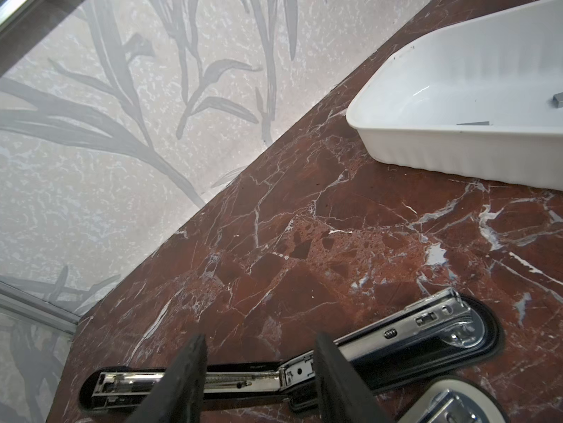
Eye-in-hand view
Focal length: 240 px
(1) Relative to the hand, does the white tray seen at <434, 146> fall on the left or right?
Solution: right
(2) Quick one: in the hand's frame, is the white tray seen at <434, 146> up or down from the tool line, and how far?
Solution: Up by 4.0 cm
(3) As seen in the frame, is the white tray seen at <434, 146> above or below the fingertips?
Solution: Above
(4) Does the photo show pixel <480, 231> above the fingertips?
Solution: Yep
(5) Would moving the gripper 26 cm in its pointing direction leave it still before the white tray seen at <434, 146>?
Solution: Nope
